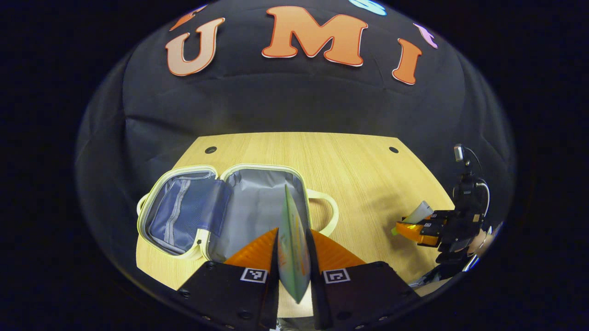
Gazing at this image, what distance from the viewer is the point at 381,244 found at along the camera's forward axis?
281 mm

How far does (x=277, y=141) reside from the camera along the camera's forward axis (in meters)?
0.620

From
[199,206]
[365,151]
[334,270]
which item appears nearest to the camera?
[334,270]

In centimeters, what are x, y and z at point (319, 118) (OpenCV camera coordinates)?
(11.1, -24.9, 60.8)

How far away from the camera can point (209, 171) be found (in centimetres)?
38.0

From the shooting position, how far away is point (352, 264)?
0.072m

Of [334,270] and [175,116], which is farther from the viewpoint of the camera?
[175,116]

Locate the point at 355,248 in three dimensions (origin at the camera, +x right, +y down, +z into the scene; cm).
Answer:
(14.9, 21.6, 28.2)

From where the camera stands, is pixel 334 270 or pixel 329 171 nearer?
pixel 334 270

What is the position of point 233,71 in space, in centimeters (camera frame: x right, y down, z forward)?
(-22.1, -40.6, 39.2)

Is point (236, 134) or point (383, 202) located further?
point (236, 134)

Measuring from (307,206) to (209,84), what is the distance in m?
0.599

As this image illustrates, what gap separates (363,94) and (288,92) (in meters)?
0.322

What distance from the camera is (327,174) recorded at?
483mm

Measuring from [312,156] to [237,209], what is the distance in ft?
1.127

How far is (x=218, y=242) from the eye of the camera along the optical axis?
9.86 inches

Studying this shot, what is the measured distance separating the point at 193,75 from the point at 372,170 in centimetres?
83.0

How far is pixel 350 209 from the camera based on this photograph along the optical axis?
37.3 centimetres

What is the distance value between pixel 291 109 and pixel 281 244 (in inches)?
22.90

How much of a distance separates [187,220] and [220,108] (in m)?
0.499

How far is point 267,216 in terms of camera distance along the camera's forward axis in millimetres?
348

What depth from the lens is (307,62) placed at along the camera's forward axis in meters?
0.400

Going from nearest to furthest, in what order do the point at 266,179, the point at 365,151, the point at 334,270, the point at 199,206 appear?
the point at 334,270
the point at 199,206
the point at 266,179
the point at 365,151
